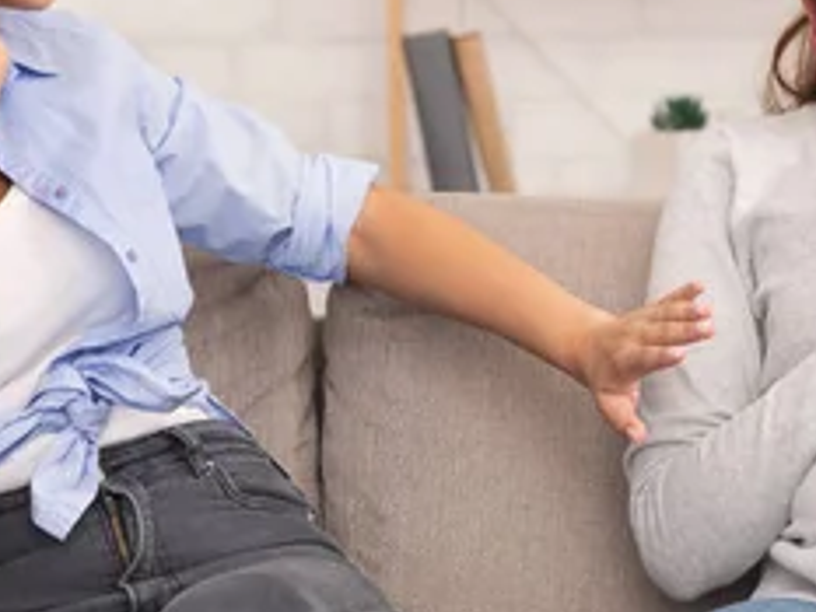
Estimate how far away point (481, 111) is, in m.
3.750
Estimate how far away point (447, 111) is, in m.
3.723
